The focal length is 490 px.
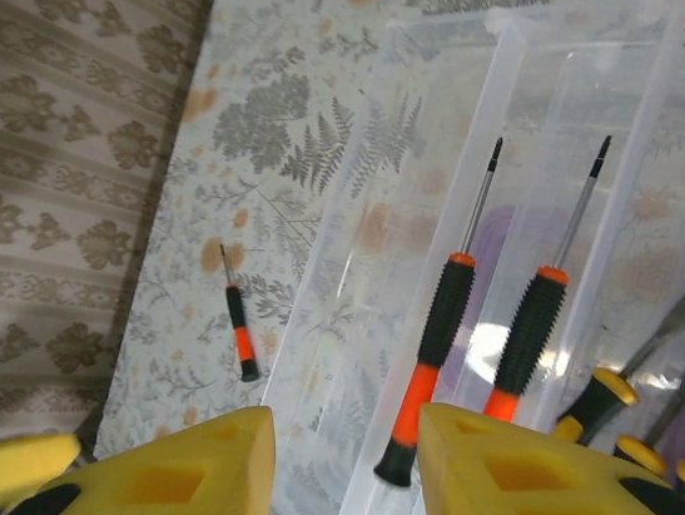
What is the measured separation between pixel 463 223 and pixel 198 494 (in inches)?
6.23

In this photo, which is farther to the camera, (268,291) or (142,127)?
(142,127)

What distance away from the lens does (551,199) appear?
292 millimetres

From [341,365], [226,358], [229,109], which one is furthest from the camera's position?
[229,109]

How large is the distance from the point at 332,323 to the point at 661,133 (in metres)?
0.251

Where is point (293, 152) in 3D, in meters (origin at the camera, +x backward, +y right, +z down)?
(-0.462, -0.047, -0.100)

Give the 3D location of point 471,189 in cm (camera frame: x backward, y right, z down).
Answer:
(-19.7, 5.2, -2.7)

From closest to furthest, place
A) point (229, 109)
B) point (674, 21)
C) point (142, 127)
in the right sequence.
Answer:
point (674, 21) < point (229, 109) < point (142, 127)

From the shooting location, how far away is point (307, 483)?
1.225ft

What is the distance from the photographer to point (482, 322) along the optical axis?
30.7cm

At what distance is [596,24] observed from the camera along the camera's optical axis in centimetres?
17.5

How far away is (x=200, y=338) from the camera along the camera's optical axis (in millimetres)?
499

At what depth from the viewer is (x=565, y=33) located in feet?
0.614

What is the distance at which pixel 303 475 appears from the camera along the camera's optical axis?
0.378 m

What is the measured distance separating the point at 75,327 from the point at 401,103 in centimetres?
52.2

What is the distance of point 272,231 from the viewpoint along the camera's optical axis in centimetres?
45.9

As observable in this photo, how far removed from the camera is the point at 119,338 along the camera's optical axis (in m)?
0.688

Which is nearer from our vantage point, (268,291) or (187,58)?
(268,291)

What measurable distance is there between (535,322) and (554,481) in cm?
10.6

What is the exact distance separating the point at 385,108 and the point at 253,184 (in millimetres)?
165

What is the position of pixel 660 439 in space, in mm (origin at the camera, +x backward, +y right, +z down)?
(-172, 112, 64)

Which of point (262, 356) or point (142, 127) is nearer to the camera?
point (262, 356)

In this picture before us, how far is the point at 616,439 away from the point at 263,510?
0.152m
